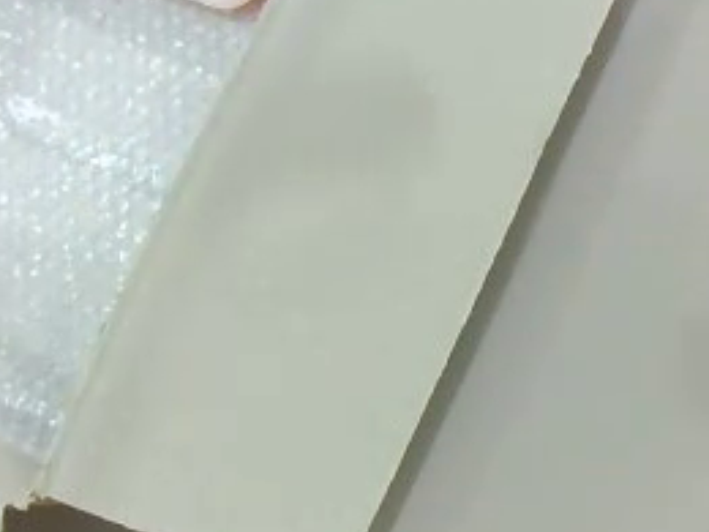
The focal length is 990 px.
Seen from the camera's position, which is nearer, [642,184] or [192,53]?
[642,184]

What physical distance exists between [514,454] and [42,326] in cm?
22.1

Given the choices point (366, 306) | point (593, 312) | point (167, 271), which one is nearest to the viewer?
point (167, 271)

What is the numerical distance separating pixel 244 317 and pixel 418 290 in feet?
0.233

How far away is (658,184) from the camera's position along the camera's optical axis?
417 mm

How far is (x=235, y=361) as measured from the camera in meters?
0.356

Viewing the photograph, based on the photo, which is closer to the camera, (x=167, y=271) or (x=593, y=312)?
(x=167, y=271)

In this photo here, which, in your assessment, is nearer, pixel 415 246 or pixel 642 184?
pixel 415 246

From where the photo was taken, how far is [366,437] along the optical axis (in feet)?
1.244

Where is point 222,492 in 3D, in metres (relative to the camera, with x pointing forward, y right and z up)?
(0.357, -0.050, -0.082)

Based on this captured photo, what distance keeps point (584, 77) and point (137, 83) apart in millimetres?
207

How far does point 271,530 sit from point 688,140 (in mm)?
244

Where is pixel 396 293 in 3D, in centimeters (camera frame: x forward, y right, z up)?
(38.0, 1.6, -1.0)

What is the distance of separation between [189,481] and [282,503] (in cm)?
3.8

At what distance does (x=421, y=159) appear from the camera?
1.246ft

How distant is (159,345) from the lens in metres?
0.345

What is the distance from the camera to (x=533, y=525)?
15.63 inches

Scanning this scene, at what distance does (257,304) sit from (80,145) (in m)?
0.156

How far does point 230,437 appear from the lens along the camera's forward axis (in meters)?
0.357

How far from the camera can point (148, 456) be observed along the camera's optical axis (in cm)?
34.5

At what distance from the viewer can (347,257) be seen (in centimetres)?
37.1

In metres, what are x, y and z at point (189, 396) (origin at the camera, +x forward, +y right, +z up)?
(0.350, -0.060, -0.046)

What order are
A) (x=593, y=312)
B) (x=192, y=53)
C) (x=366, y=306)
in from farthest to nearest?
(x=192, y=53), (x=593, y=312), (x=366, y=306)
